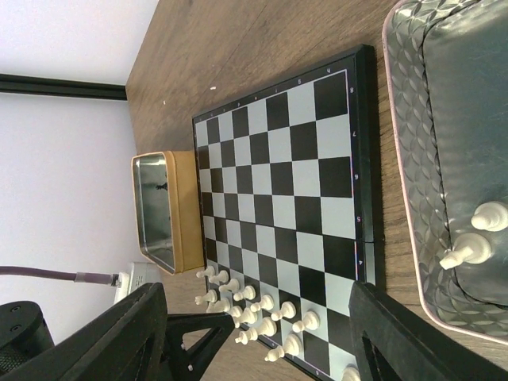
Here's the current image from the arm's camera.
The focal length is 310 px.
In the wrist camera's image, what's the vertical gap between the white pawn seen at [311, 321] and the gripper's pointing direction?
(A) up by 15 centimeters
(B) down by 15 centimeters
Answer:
(B)
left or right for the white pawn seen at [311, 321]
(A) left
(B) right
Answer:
(B)
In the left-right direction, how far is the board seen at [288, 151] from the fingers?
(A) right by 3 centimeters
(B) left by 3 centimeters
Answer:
(A)
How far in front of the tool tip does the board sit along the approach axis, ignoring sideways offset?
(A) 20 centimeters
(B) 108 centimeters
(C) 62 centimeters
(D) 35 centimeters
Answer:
(A)
